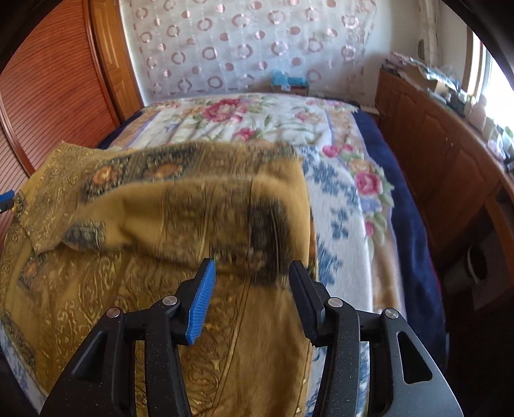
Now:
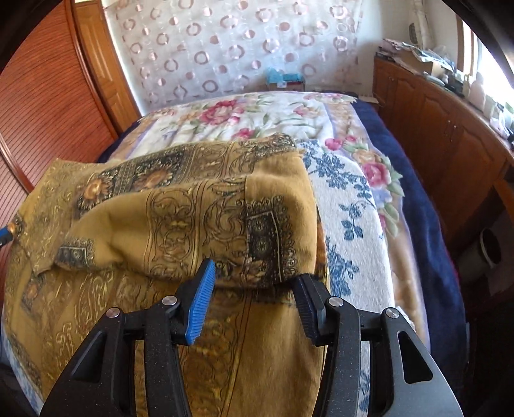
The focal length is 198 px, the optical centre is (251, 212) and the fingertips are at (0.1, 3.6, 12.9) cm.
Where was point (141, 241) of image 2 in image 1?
[154, 226]
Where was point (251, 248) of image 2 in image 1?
[253, 240]
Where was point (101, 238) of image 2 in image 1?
[112, 222]
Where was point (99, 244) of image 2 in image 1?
[110, 227]
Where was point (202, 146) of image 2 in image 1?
[212, 145]
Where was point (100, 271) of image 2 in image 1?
[108, 253]
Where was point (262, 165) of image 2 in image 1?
[266, 170]
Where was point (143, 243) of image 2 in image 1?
[155, 229]
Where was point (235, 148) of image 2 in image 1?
[243, 151]
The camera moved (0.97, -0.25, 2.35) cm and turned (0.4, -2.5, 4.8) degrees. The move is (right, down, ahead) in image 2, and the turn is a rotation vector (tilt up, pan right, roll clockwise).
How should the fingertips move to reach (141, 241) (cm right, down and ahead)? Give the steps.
In image 1: (154, 226)
Lens distortion: too large to triangulate
Estimated depth ≈ 13.6 cm
Right of the camera ≈ -8.5 cm
Down from the camera ≈ 2.2 cm
Offset = (right, down, depth) - fingertips = (-8.5, 2.2, 13.6) - (0.1, 3.6, 12.9) = (-8.6, -1.4, 0.7) cm
If I closed now, would that point be between the fingertips? no
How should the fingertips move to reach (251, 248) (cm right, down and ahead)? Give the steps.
In image 1: (253, 240)
Lens distortion: small
Without the rotation = (253, 240) rotated by (-0.4, 2.5, -4.8) degrees = (264, 241)
Disparity in x = 264 - 251 = 13 px
Pixels from centre = 264 - 251 = 13 px
Depth = (focal length × move right - pixels from centre × move ahead) / disparity = (198 × 0.97 - 13 × 2.35) / 13 = (192.06 - 30.55) / 13 = 161.51 / 13 = 12.4 cm
Right of the camera = (x - centre x) × depth / focal length = (251 - 251) × 12.4 / 198 = 0.0 cm
Down from the camera = (y - centre y) × depth / focal length = (248 - 212) × 12.4 / 198 = 2.3 cm
Offset = (right, down, depth) - fingertips = (0.0, 2.3, 12.4) - (0.1, 3.6, 12.9) = (-0.1, -1.3, -0.5) cm
If I closed now, would that point be between the fingertips? maybe
